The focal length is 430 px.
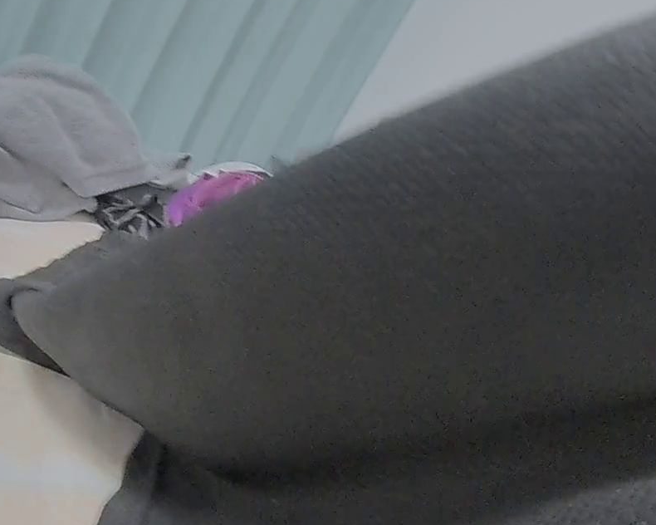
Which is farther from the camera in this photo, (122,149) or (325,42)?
(325,42)

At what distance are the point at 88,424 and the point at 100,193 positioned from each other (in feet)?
0.930

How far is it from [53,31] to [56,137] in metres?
1.203

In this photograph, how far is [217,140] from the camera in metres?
1.560

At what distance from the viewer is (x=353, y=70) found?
5.528ft

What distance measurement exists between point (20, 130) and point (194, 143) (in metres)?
1.299

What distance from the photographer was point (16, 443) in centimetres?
11.6

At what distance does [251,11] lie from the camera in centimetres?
141.4

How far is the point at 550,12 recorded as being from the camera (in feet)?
3.589

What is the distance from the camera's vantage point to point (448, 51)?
137.5 centimetres

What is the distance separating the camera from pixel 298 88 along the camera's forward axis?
163.2 cm

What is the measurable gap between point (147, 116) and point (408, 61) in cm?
92.0

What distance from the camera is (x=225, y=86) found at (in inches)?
58.55

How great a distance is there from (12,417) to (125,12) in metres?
1.486

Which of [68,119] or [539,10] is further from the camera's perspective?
[539,10]

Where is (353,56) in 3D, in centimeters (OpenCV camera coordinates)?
(10.7, -80.9, 166.3)

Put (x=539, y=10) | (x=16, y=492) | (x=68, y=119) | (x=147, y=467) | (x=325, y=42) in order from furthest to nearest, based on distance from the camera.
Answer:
(x=325, y=42), (x=539, y=10), (x=68, y=119), (x=147, y=467), (x=16, y=492)

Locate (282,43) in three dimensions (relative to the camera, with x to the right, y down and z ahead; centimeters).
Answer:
(-14.9, -79.9, 152.3)

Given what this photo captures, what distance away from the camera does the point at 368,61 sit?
5.545 feet

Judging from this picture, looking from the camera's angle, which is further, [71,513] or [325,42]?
[325,42]

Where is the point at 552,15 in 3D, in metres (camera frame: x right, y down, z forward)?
(0.617, -0.700, 1.085)

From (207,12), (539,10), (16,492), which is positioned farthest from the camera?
(207,12)

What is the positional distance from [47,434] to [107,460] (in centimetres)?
2.5
